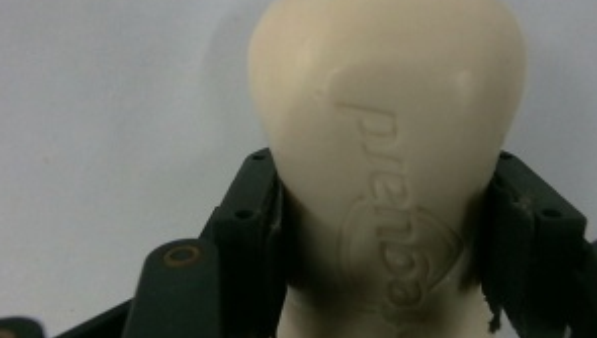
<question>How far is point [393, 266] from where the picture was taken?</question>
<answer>3.1 in</answer>
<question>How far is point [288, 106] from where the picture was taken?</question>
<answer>3.0 in</answer>
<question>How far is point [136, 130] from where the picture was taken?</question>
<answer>4.3 in</answer>
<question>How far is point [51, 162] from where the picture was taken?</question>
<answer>4.5 in</answer>
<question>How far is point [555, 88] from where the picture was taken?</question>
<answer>3.8 in</answer>
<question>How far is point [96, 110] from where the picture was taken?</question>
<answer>4.3 in</answer>
